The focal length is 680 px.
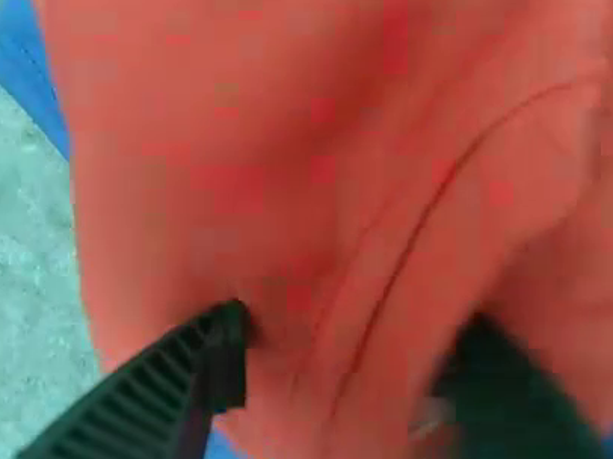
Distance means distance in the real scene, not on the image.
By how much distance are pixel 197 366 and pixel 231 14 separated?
2.61 inches

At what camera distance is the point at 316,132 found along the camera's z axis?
12.9 centimetres

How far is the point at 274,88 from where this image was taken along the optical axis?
0.416 ft

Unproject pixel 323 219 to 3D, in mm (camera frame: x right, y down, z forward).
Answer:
(3, -2, 131)

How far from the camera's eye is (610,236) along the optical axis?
12.3 cm

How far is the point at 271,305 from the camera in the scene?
0.137 m

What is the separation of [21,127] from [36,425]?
8.8 cm

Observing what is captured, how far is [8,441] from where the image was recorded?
204mm

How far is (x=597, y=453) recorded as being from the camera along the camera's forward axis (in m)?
0.089

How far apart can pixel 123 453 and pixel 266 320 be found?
5.0 cm

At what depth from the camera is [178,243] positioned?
0.466 feet

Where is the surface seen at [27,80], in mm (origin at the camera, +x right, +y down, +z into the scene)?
(-76, -40, 182)

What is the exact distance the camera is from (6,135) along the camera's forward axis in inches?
7.60

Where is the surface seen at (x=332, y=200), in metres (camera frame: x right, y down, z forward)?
(0.005, -0.006, 0.130)

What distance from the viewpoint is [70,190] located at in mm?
194
